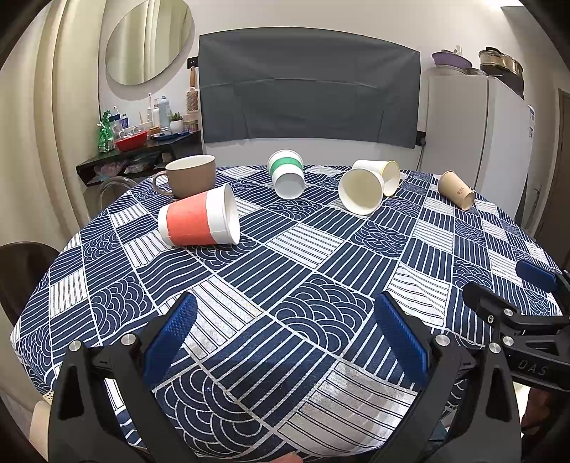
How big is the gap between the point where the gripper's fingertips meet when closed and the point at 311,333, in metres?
0.064

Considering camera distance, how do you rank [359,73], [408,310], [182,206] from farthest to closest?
[359,73], [182,206], [408,310]

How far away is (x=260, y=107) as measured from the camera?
93.8 cm

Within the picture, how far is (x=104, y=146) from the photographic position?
0.831 meters

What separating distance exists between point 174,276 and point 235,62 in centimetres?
105.6

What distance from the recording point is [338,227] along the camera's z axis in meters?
0.309

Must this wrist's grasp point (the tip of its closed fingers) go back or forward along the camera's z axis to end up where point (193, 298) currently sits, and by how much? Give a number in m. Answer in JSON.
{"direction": "back", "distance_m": 0.024}

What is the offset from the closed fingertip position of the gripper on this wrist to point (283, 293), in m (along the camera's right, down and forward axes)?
(-0.001, 0.024, 0.075)

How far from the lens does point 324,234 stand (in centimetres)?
29.3

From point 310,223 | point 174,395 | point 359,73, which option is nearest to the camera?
point 174,395

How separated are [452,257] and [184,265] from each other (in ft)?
1.165

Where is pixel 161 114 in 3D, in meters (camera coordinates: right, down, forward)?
(-0.630, -0.606, 0.886)

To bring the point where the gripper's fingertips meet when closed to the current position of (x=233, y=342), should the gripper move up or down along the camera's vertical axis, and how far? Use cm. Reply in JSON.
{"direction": "down", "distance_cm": 5.3}

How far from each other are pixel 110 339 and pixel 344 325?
21.5 centimetres

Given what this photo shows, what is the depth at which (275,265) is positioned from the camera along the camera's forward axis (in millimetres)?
239

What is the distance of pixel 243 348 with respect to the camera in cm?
15.2

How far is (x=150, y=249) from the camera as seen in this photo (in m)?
0.256

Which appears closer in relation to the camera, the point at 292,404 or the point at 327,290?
the point at 292,404

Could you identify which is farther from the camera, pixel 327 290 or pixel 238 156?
pixel 238 156

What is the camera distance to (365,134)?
3.314 feet

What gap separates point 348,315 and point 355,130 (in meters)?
1.059

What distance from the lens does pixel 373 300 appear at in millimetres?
193

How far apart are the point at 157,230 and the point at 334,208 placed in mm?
288

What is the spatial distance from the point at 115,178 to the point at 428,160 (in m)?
1.573

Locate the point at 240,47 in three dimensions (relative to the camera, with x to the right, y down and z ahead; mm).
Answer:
(-210, -888, 766)

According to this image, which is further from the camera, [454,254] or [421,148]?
[421,148]

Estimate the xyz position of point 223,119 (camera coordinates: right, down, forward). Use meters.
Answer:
(-0.303, -0.563, 0.967)
